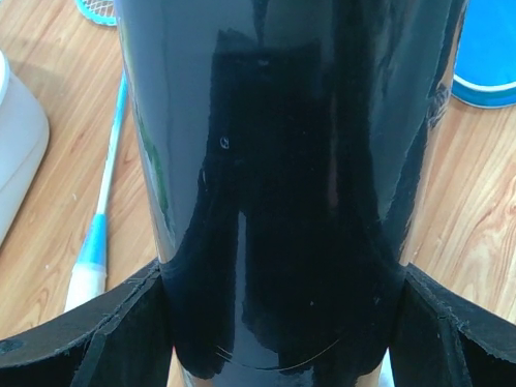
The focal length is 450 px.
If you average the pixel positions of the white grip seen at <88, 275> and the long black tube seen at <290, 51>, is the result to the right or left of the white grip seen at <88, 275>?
Right

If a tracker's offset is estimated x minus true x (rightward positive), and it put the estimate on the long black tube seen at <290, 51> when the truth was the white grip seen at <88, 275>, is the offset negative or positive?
Positive

